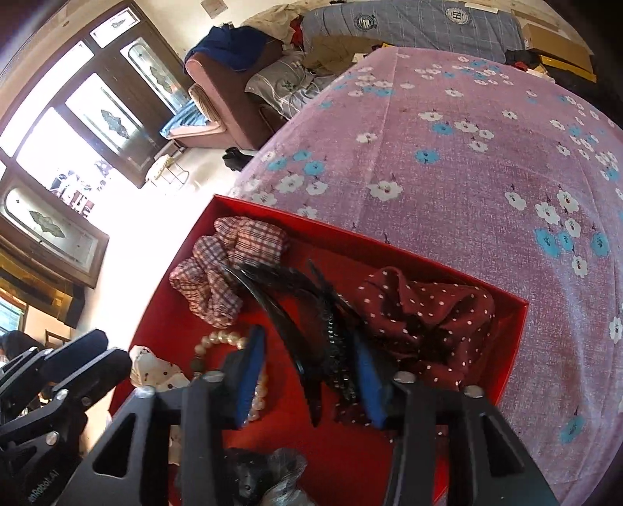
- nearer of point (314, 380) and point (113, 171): point (314, 380)
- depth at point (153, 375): 138 millimeters
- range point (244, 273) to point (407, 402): 106 millimeters
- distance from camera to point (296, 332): 114 millimeters
